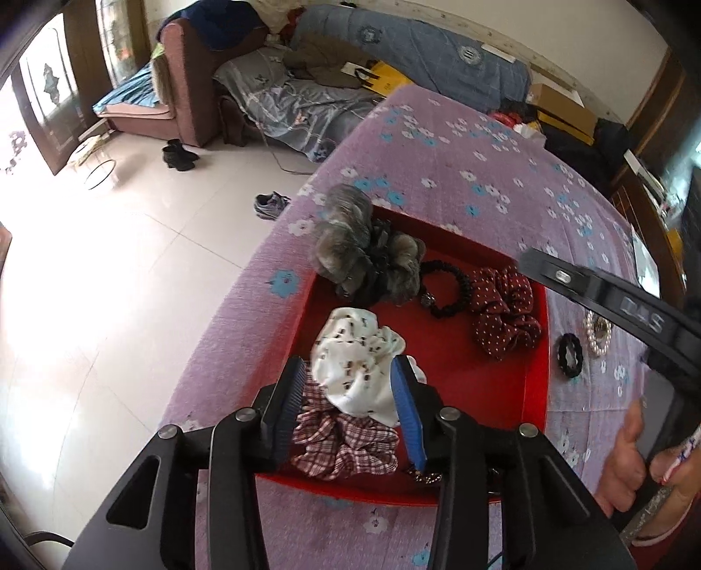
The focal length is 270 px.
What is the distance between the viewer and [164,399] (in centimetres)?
79.3

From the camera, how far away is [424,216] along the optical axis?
0.967 feet

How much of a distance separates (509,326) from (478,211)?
17.5cm

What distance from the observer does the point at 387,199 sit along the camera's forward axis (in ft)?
0.965

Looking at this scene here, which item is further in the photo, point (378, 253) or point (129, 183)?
point (129, 183)

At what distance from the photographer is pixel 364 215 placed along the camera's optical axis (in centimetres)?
19.6

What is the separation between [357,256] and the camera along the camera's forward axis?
18.8 cm

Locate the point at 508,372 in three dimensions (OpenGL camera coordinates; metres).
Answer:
(0.156, -0.077, -0.222)

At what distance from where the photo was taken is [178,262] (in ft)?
3.397

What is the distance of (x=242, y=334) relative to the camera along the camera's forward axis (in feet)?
0.675

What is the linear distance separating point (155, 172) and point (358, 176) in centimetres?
170.8

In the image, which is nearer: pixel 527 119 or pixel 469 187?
pixel 469 187

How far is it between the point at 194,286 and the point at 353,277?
40.93 inches

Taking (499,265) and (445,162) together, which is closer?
(499,265)

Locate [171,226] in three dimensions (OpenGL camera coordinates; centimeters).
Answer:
(-88.7, 33.4, -111.2)

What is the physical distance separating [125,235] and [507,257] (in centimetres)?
162.7

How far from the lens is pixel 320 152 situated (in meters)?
1.166

